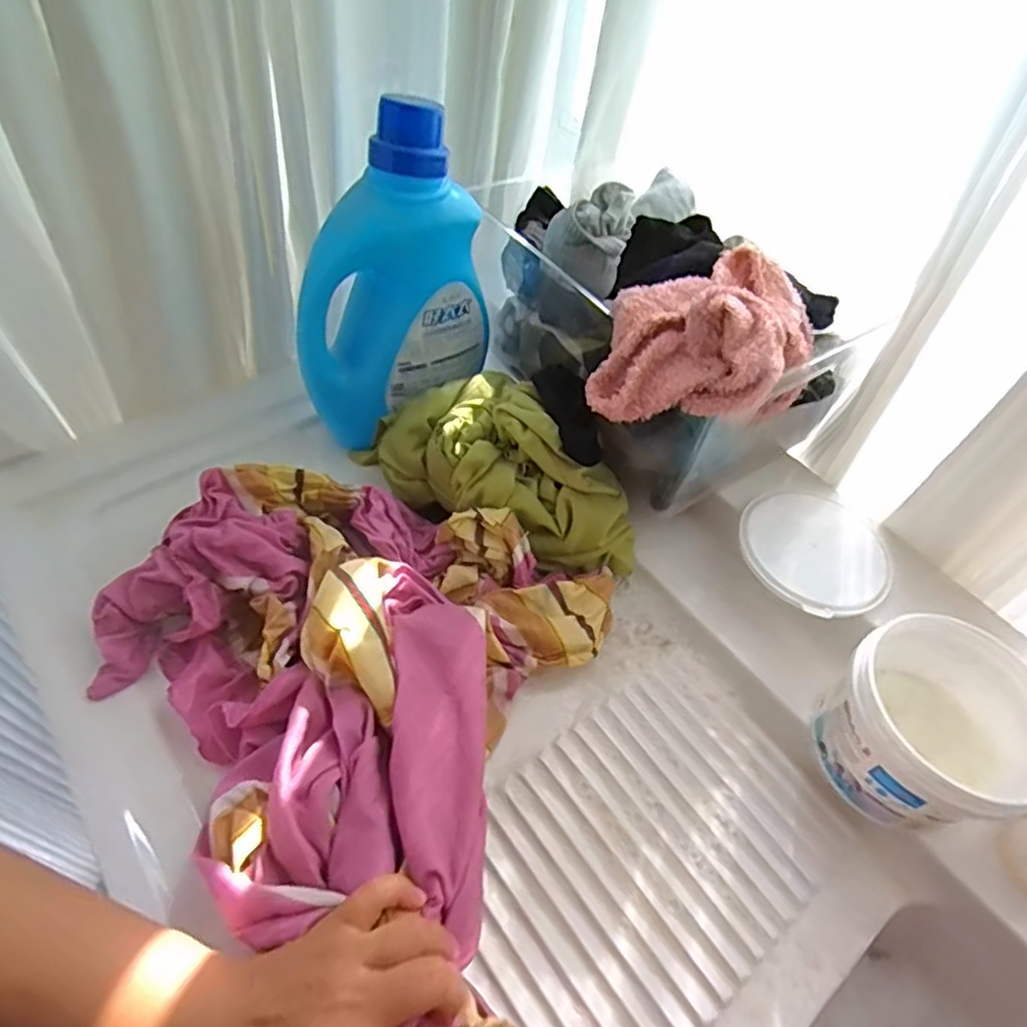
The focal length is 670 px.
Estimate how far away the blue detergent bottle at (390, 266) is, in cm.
57.3
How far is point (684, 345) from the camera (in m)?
0.441
